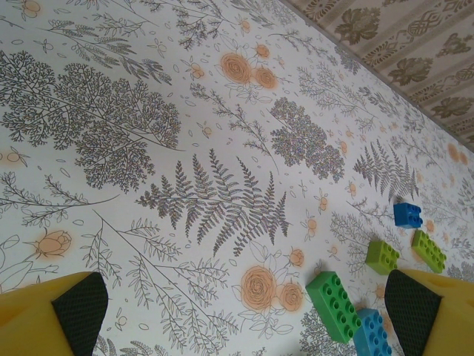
Judged from the camera's view, is the sentence 'the green toy block located at <336, 311> is not on the gripper's left' false or true?
Answer: True.
Would it be wrong to say the gripper is to the left of the lime-green studded brick located at <382, 257> in the wrist camera image?
Answer: No.
Taking the top-left corner as the origin, which would have the minimum y pixel coordinate, the green toy block located at <336, 311> or the blue brick located at <407, 213>?
Answer: The blue brick.
Judged from the camera's view, is the sentence 'the lime-green studded brick located at <382, 257> is not on the gripper's right' true or false?
Answer: False.
Would a small leftward shift of the gripper, as seen by the wrist camera, take it away from or toward the blue brick located at <407, 213>?
Answer: Away from.
Which half of the photo, right or left, would you crop off to get rid of the green toy block located at <336, 311>?
Answer: Right.
